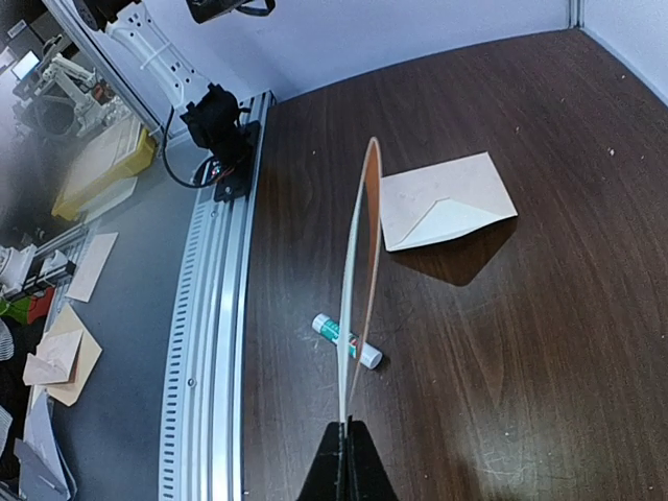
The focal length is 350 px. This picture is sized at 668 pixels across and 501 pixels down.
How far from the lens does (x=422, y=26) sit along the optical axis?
1.976 ft

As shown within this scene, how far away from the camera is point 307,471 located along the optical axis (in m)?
0.306

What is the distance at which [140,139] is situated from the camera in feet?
2.348

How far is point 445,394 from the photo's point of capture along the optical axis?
0.307 metres

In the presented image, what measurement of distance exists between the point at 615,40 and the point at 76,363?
1.194 meters

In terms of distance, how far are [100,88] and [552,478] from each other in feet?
5.197

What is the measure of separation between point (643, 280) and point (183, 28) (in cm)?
86.6

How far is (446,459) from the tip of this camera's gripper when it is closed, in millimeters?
247

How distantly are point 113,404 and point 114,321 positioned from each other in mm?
149

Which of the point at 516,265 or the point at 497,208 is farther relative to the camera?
the point at 497,208

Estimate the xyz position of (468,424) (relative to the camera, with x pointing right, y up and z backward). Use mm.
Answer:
(118, -162, -283)

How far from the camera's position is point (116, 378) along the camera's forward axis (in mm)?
449

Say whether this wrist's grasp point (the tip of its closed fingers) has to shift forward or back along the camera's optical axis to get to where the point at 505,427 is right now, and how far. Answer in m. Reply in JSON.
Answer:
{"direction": "forward", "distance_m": 0.177}

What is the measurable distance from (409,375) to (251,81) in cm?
67.8

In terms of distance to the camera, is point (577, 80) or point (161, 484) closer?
point (161, 484)

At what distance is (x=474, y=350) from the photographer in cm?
31.9

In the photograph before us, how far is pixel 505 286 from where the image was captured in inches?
13.41

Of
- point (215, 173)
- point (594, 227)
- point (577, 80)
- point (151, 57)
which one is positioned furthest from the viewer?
point (215, 173)

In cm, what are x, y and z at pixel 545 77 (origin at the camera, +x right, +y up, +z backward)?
(34.9, 28.8, -48.2)

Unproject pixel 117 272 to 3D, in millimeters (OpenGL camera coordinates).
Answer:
(-421, -47, -581)

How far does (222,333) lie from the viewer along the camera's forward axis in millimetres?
429

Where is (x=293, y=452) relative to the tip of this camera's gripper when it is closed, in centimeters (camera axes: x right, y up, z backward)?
(-4.8, -15.6, -23.0)

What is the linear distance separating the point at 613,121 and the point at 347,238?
1.430 feet

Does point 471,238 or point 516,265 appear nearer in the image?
point 516,265

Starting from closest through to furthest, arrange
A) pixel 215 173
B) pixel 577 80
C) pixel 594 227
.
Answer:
pixel 594 227 < pixel 577 80 < pixel 215 173

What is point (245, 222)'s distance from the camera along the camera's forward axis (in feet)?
1.721

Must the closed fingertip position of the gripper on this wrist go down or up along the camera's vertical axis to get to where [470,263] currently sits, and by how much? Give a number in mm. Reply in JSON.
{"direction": "up", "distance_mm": 38}
